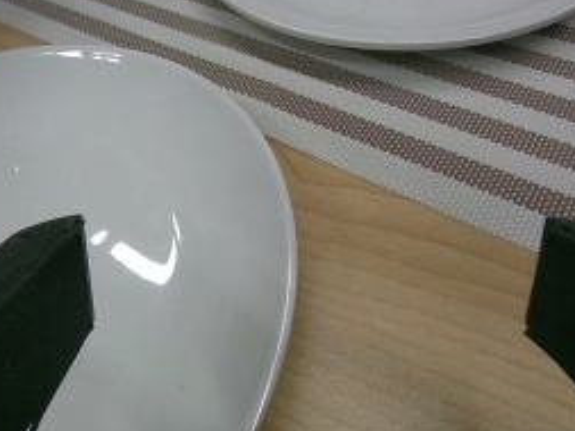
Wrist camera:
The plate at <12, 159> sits 181 millimeters from the camera.
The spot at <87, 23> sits 242 millimeters from the camera.
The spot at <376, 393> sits 132 millimeters from the camera.
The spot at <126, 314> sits 143 millimeters from the camera.
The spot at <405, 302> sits 146 millimeters from the camera.
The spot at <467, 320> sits 141 millimeters from the camera.
